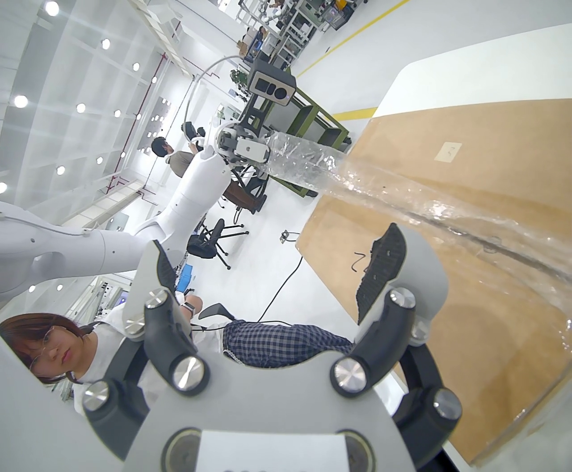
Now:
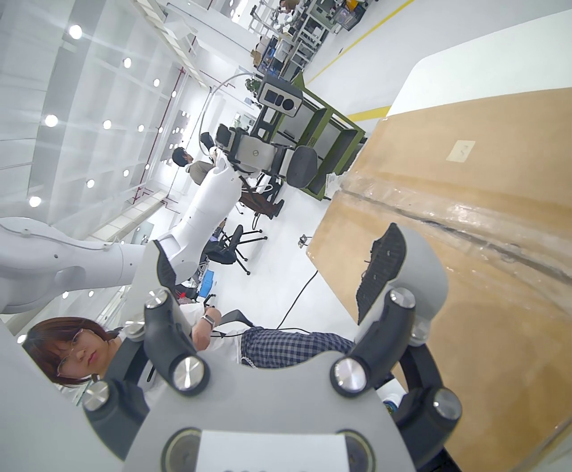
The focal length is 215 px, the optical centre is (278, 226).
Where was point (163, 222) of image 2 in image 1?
[139, 214]
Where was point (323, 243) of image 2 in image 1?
[312, 240]
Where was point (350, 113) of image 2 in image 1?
[334, 113]
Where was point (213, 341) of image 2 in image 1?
[194, 335]
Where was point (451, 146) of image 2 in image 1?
[438, 147]
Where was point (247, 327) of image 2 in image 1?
[229, 320]
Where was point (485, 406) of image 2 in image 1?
[469, 380]
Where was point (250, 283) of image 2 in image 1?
[230, 277]
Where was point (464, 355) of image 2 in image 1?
[449, 335]
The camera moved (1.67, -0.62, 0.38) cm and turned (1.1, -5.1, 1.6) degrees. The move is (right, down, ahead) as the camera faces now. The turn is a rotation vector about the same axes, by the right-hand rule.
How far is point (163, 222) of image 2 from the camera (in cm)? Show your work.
Match in image 1: (139, 214)
Lens distortion: small
Corrected for the turn = (139, 214) rotated by (-1.1, 5.1, -1.6) degrees = (165, 222)
Shift in x = 165 - 163 = 2 px, too small to triangulate
Depth ≈ 553.7 cm
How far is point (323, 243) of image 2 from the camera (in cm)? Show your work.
Match in image 1: (312, 240)
Lens distortion: small
Corrected for the turn = (312, 240) rotated by (-1.1, 5.1, -1.6) degrees = (332, 243)
Shift in x = 332 - 323 = 9 px, too small to triangulate
Depth ≈ 33.3 cm
